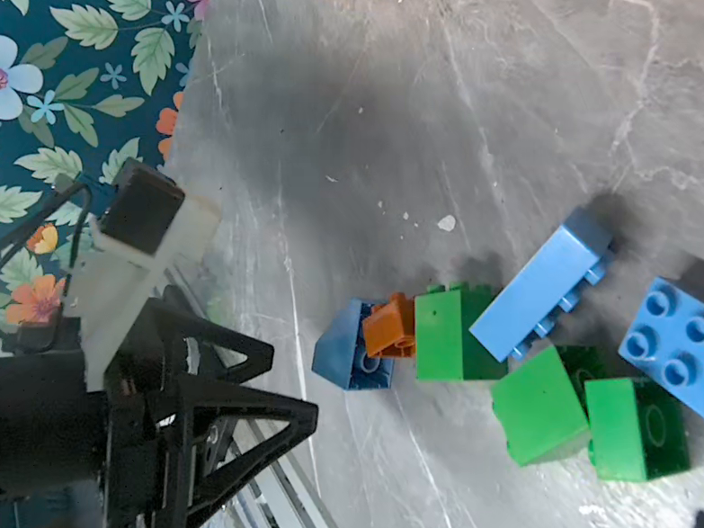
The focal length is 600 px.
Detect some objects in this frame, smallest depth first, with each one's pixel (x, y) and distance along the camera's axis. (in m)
green toy brick: [638, 433], 0.206 m
green toy brick: [539, 407], 0.237 m
blue toy brick: [545, 288], 0.245 m
green toy brick: [446, 351], 0.280 m
brown toy brick: [388, 331], 0.310 m
blue toy brick: [340, 357], 0.341 m

